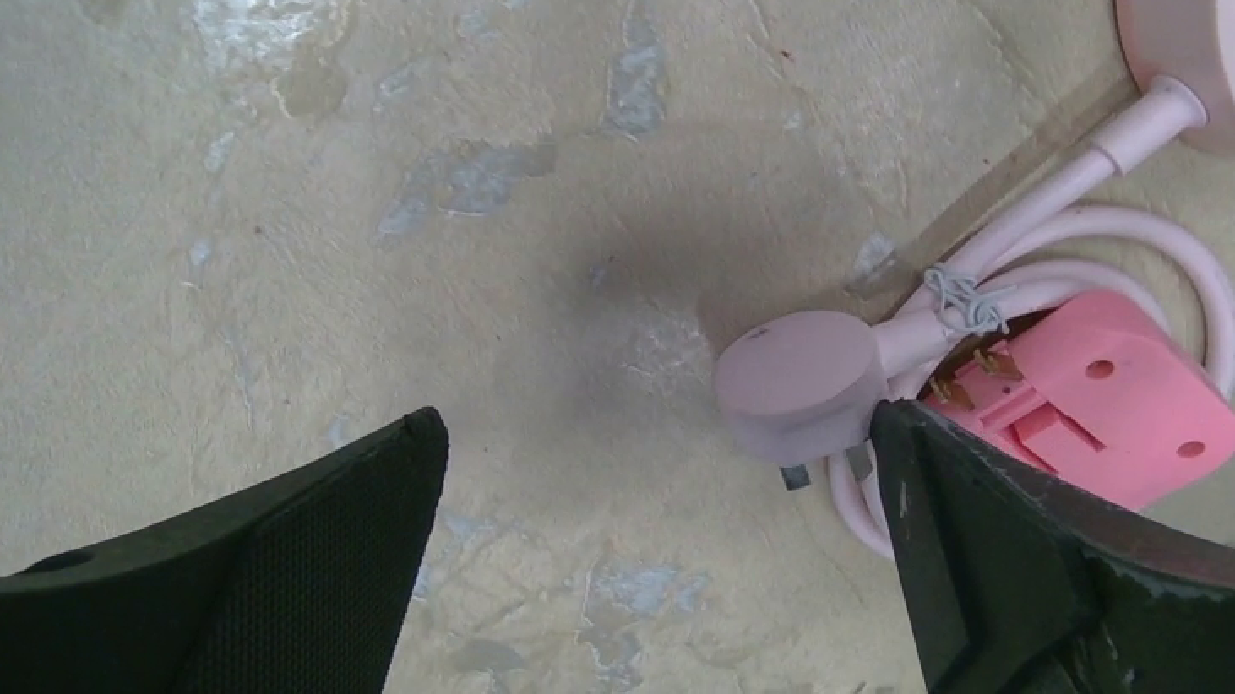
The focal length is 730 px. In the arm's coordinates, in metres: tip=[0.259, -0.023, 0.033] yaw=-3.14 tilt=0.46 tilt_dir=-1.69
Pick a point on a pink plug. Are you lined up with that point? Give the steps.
Pink plug: pixel (1088, 397)
Going straight down, the gripper lands at: (667, 353)
Error right in the picture ≈ 0.091 m
Error up in the picture ≈ 0.000 m
Picture right, in the arm's axes = (cos(yaw), sin(yaw)) = (cos(-3.14), sin(-3.14)) = (-1.000, -0.002)
Picture up, in the arm's axes = (-sin(yaw), cos(yaw)) = (0.002, -1.000)
Move = error right × picture right + error up × picture up = 0.091 × (-1.000, -0.002) + 0.000 × (0.002, -1.000) = (-0.091, 0.000) m
Goal = tip + move = (0.259, -0.023) + (-0.091, 0.000) = (0.168, -0.023) m
Length of the move = √((-0.091)² + 0.000²) = 0.091 m
Lined up (within 0.02 m)? 0.091 ≥ 0.02, so no
